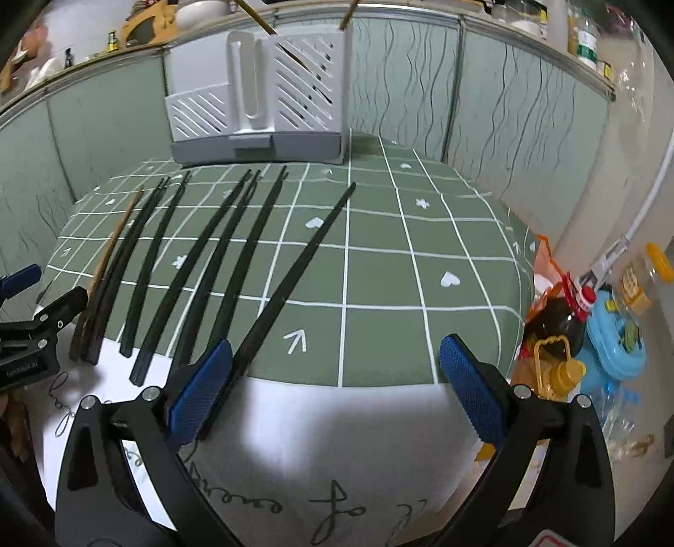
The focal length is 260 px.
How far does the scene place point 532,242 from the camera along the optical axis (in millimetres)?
265

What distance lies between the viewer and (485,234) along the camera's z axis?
0.20 metres

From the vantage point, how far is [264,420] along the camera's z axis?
0.10 m

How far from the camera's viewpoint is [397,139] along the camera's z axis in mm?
568

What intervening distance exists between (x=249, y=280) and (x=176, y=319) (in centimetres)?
5.4

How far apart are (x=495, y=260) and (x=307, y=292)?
0.15 metres

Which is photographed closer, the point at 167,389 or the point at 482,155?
the point at 167,389

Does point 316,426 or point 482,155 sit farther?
point 482,155

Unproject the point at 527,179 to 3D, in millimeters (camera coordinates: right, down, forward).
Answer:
(488, -227, 491)

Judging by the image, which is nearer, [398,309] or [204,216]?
[398,309]

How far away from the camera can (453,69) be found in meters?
0.40

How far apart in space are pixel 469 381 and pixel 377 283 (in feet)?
0.30

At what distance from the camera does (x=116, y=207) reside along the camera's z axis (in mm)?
234

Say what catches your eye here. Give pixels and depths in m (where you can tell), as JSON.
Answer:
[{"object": "table stand bottles", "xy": [556, 320]}, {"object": "holder", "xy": [261, 97], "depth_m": 0.243}]

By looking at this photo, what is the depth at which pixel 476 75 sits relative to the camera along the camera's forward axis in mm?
379

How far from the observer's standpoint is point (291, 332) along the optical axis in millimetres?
137

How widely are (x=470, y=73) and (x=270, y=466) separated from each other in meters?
0.67

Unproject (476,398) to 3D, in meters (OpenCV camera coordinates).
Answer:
(0.051, 0.047, 0.075)
